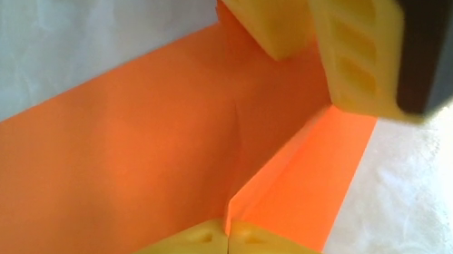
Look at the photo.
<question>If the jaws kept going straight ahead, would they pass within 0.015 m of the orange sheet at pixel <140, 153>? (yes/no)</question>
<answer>No</answer>
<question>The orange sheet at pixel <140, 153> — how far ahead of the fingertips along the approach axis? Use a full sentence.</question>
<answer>The along-axis distance from the fingertips to the orange sheet at pixel <140, 153> works out to 0.035 m.</answer>
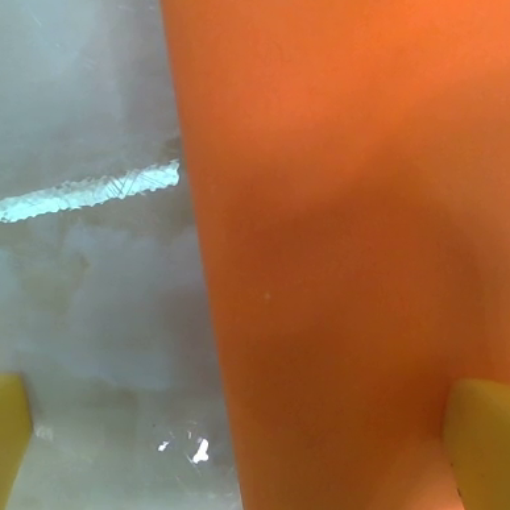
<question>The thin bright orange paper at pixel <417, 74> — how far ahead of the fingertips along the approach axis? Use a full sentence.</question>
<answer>The along-axis distance from the fingertips to the thin bright orange paper works out to 0.016 m.</answer>
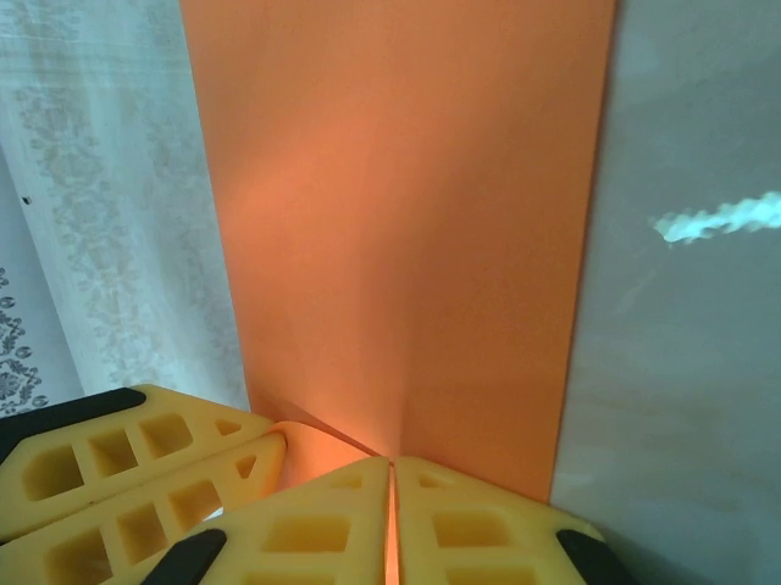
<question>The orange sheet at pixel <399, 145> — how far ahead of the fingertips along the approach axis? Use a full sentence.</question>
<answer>The along-axis distance from the fingertips to the orange sheet at pixel <399, 145> works out to 0.009 m.</answer>
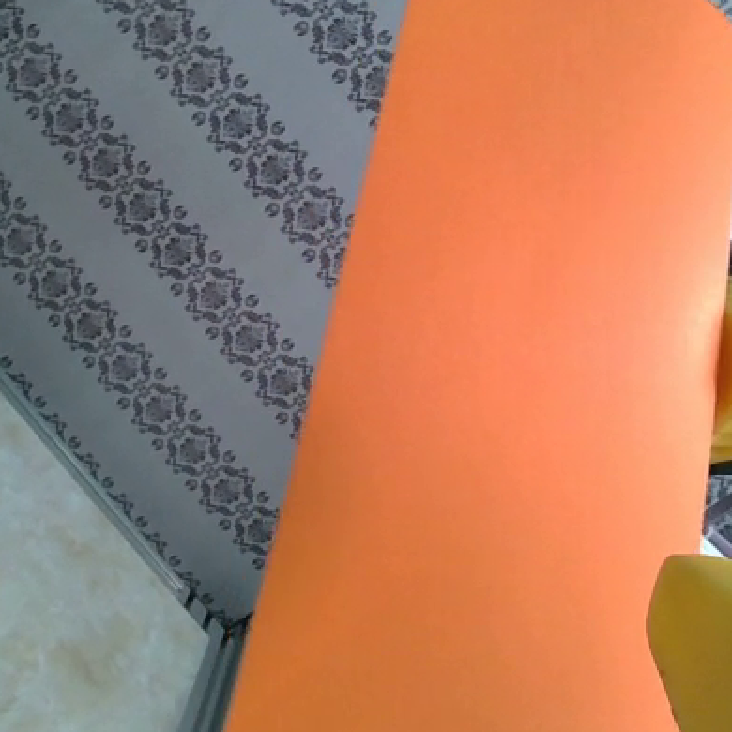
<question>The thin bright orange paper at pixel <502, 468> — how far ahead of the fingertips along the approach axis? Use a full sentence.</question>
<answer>The along-axis distance from the fingertips to the thin bright orange paper works out to 0.034 m.</answer>
